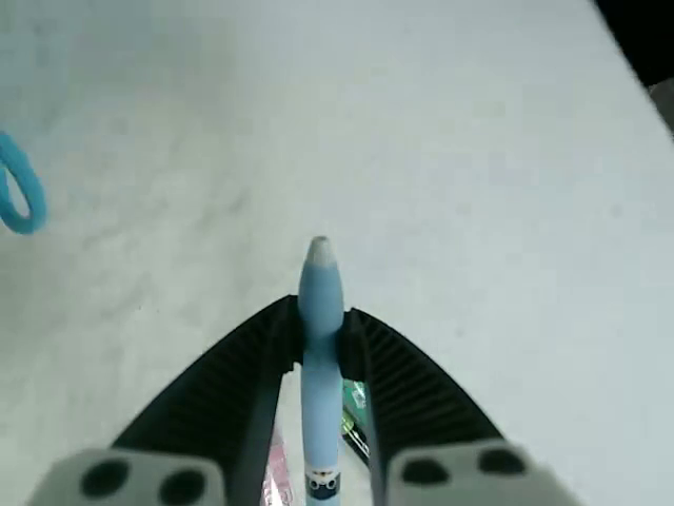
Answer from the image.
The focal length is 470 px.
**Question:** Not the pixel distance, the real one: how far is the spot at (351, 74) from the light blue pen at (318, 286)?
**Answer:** 14.9 cm.

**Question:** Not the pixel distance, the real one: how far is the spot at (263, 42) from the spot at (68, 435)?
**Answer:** 20.0 cm.

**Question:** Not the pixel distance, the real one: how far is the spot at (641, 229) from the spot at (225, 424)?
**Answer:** 30.0 cm.

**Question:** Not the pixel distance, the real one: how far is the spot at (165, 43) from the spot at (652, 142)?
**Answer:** 28.6 cm.

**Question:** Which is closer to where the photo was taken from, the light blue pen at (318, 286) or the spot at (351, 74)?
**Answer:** The light blue pen at (318, 286).

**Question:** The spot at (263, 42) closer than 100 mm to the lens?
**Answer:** No.

